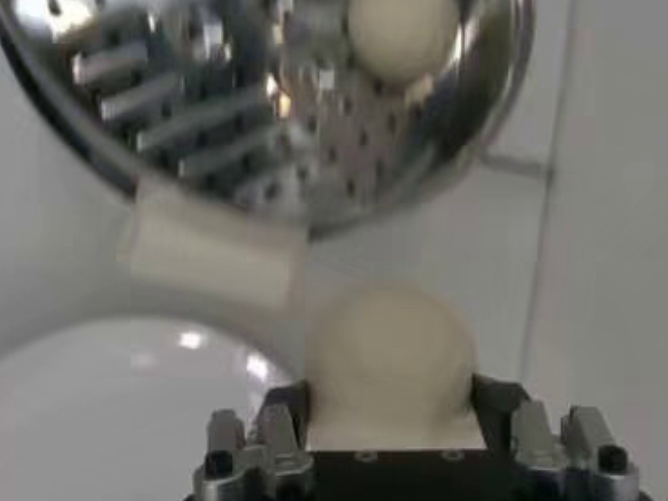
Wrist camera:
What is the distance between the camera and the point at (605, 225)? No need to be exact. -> It's roughly 55 cm from the lens.
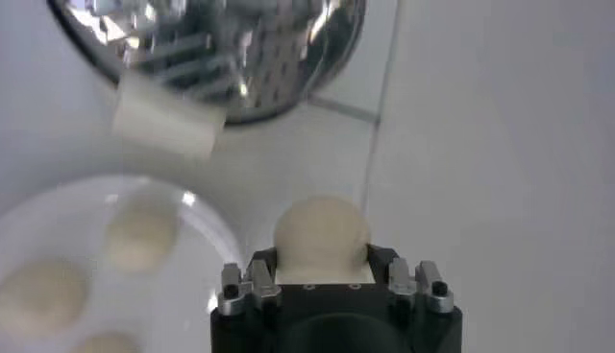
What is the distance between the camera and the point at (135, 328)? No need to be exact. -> It's roughly 40 cm from the lens.
